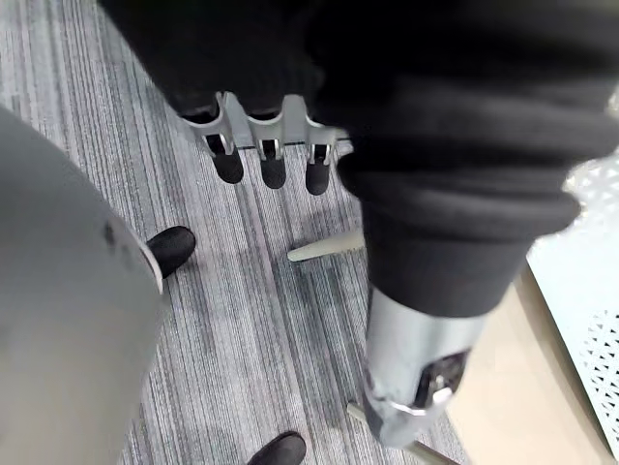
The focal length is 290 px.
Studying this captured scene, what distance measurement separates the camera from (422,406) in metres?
0.109

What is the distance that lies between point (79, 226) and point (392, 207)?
0.172m

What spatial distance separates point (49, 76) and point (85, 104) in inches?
2.95

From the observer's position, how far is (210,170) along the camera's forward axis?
0.596 metres

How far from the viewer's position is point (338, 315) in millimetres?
635

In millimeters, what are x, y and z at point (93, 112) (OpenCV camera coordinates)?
(-411, -234, 538)

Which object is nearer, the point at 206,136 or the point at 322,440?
the point at 206,136

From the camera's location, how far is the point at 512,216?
0.213ft

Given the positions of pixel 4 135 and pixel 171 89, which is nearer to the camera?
pixel 171 89

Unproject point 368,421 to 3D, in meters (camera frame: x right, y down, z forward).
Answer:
(0.023, 0.079, 0.128)

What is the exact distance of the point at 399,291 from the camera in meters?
0.087

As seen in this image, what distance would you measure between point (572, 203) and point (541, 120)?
0.024 meters

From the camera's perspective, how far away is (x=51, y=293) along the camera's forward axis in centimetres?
12.6

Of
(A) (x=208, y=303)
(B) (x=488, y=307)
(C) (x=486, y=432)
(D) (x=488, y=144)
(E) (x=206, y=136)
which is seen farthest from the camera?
(A) (x=208, y=303)

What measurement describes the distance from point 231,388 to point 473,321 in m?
0.554

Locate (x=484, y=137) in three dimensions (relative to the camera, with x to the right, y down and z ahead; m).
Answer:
(0.035, -0.021, 0.061)

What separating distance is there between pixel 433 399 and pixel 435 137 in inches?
3.67

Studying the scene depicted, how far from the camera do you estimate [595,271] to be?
22.7 cm

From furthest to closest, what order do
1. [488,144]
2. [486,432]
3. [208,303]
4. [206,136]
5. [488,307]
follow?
[208,303] > [486,432] > [206,136] > [488,307] > [488,144]

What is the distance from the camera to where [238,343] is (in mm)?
557

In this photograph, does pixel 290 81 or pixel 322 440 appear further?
pixel 322 440

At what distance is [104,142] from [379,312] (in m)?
0.633

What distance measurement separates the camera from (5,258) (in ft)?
0.362
